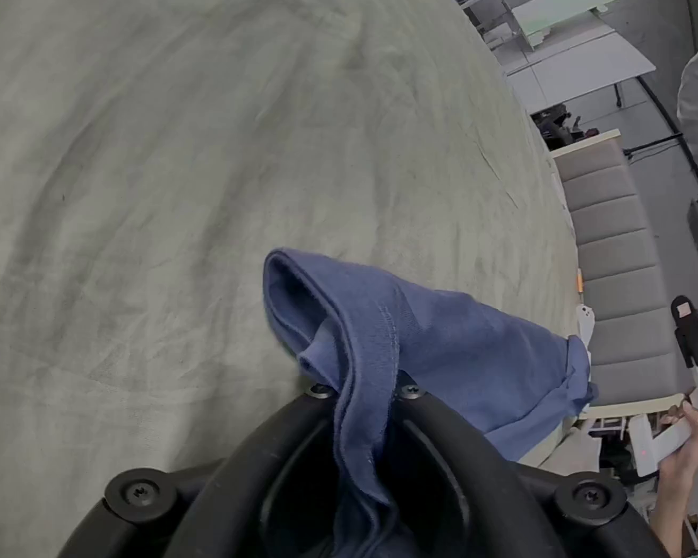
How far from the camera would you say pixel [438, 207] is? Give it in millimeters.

203mm.

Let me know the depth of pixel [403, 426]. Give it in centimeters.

8.1cm.

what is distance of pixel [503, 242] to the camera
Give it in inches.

11.7in.

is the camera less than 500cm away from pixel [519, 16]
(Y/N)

Y.

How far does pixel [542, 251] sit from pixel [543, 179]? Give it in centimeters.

37.4cm.

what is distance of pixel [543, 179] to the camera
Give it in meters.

0.691m.

